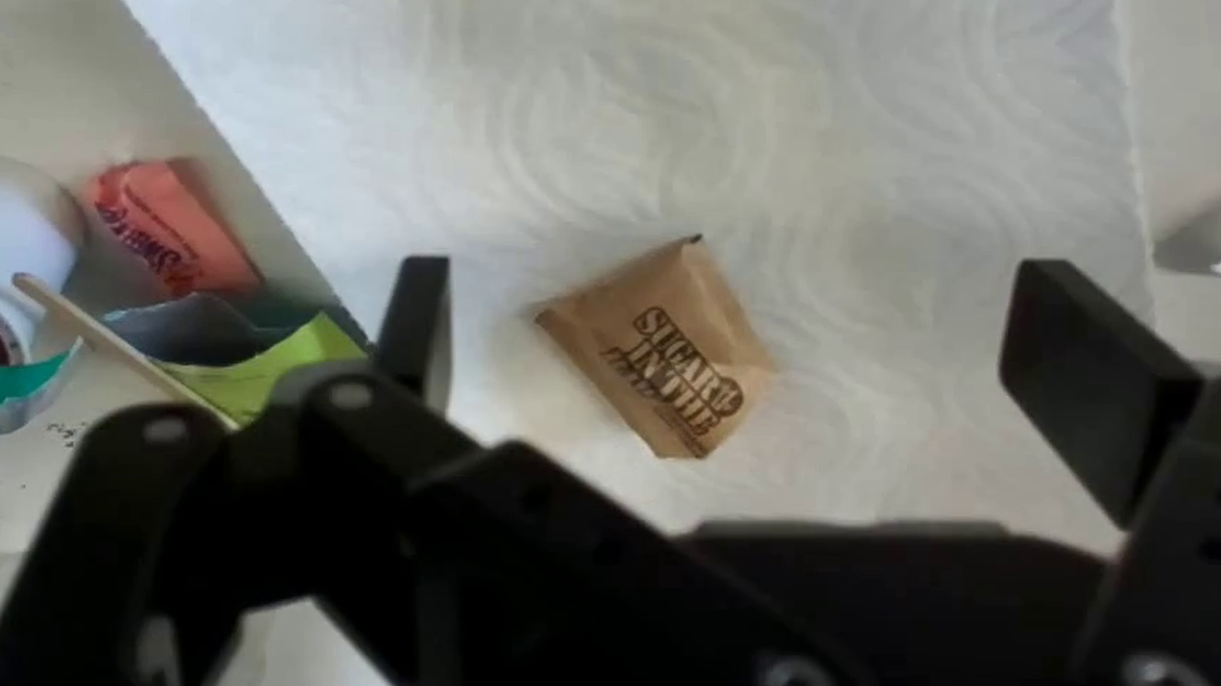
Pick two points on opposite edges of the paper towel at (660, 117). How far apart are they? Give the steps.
Physical size ≈ 18.9 cm
Edges: (209, 117), (1130, 117)
Size in the image = 1130 - 209 = 921 px
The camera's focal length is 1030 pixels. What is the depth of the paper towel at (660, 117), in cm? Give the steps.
Depth = focal length * physical size / size in the image = 1030 * 18.9 / 921 = 21.1 cm
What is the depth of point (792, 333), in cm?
25.9
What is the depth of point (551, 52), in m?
0.22
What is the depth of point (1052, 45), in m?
0.20
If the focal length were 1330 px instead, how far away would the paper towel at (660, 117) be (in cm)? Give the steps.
Depth = focal length * physical size / size in the image = 1330 * 18.9 / 921 = 27.3 cm
